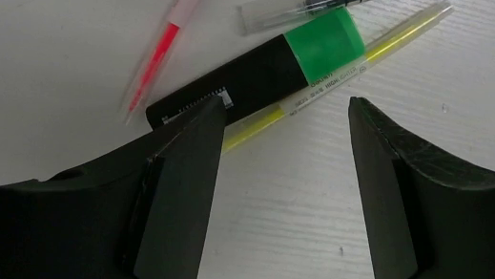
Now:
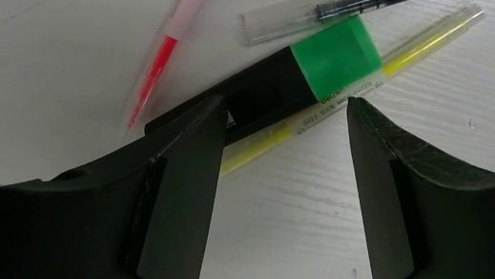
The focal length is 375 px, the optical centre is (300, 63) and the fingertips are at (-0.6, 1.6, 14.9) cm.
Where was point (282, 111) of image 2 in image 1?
[276, 94]
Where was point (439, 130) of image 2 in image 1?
[416, 114]
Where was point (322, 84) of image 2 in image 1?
[313, 69]
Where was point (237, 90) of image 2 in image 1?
[235, 75]
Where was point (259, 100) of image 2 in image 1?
[256, 82]
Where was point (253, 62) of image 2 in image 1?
[249, 49]
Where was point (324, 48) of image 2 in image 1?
[315, 36]
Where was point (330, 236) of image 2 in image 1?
[318, 216]
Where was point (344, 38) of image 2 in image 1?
[333, 28]
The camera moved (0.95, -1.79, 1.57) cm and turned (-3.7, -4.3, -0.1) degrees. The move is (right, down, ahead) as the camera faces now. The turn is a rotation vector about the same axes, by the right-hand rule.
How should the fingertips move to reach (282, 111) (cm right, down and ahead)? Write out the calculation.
In image 1: (276, 94)
Lens distortion: small
Without the rotation = (276, 94) rotated by (3.7, 4.3, 0.1) degrees = (304, 70)
Disparity in y = 70 - 111 = -41 px
Pixels from centre = 70 - 63 = 7 px
Depth = (focal length * move down - pixels from centre * move ahead) / disparity = (375 * (-1.79) - 7 * 1.57) / (-41) = (-671.25 - 10.99) / (-41) = -682.24 / (-41) = 16.6 cm
Right of the camera = (x - centre x) * depth / focal length = (282 - 300) * 16.6 / 375 = -0.8 cm
Down from the camera = (y - centre y) * depth / focal length = (111 - 63) * 16.6 / 375 = 2.1 cm
From the fingertips = (right, down, depth) - fingertips = (-0.8, 2.1, 16.6) - (-0.6, 1.6, 14.9) = (-0.2, 0.5, 1.7) cm
Would closing now pinch that exact spot? maybe
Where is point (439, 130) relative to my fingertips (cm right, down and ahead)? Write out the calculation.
In image 1: (416, 114)
Lens distortion: small
Without the rotation = (416, 114) rotated by (3.7, 4.3, 0.1) degrees = (447, 91)
Disparity in y = 91 - 130 = -39 px
Pixels from centre = 91 - 63 = 28 px
Depth = (focal length * move down - pixels from centre * move ahead) / disparity = (375 * (-1.79) - 28 * 1.57) / (-39) = (-671.25 - 43.96) / (-39) = -715.21 / (-39) = 18.3 cm
Right of the camera = (x - centre x) * depth / focal length = (439 - 300) * 18.3 / 375 = 6.8 cm
Down from the camera = (y - centre y) * depth / focal length = (130 - 63) * 18.3 / 375 = 3.3 cm
From the fingertips = (right, down, depth) - fingertips = (6.8, 3.3, 18.3) - (-0.6, 1.6, 14.9) = (7.4, 1.7, 3.4) cm
Would closing now pinch that exact spot? no
